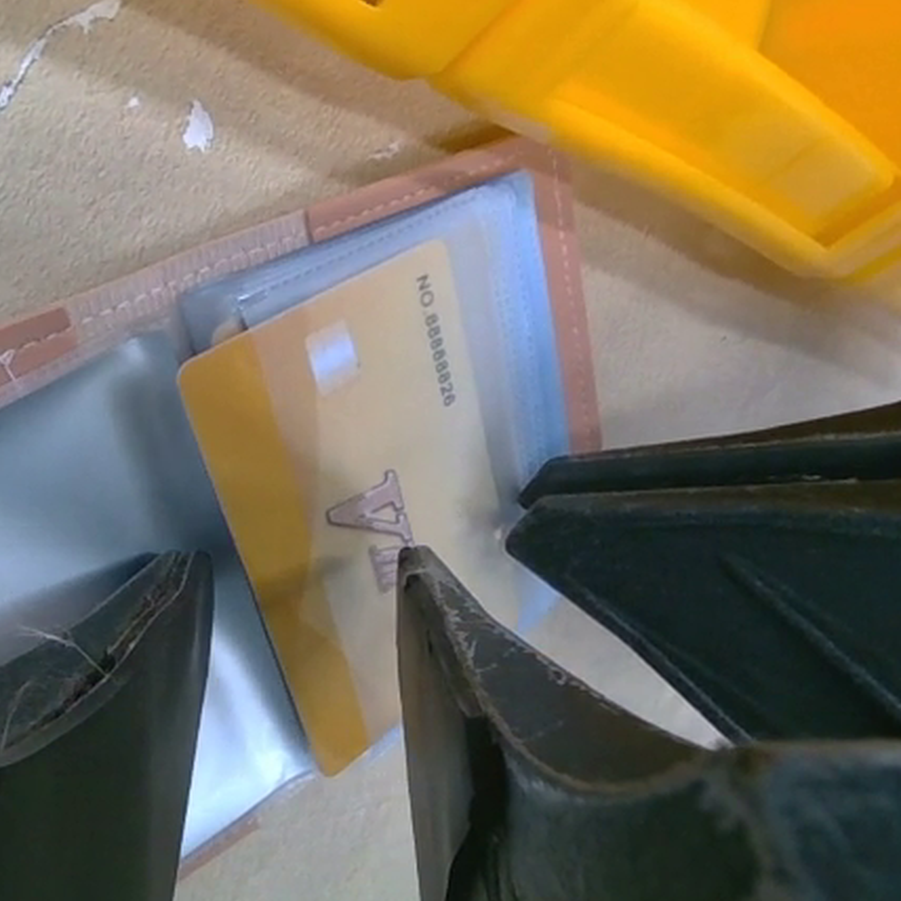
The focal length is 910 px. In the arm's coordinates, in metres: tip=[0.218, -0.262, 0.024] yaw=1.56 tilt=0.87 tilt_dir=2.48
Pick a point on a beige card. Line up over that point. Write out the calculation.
Beige card: pixel (329, 398)
Going straight down, the gripper lands at: (269, 554)
Offset right in the picture ≈ 0.011 m
Offset up in the picture ≈ 0.026 m
Picture right, in the arm's axes = (cos(yaw), sin(yaw)) = (cos(1.56), sin(1.56)) = (0.011, 1.000)
Picture up, in the arm's axes = (-sin(yaw), cos(yaw)) = (-1.000, 0.011)
Move = offset right × picture right + offset up × picture up = 0.011 × (0.011, 1.000) + 0.026 × (-1.000, 0.011) = (-0.026, 0.011) m
New position = tip + move = (0.218, -0.262) + (-0.026, 0.011) = (0.192, -0.251) m
Length of the move = √((-0.026)² + 0.011²) = 0.028 m
Lined up to begin with (within 0.02 m)? 0.028 ≥ 0.02, so no
